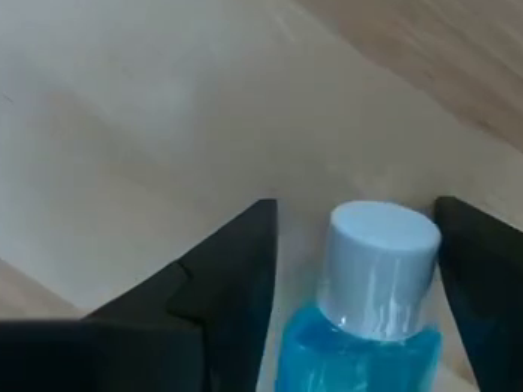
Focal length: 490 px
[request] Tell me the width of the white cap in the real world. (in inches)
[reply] 0.8 inches
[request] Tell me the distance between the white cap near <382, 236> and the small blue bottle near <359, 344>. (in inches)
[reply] 0.9 inches
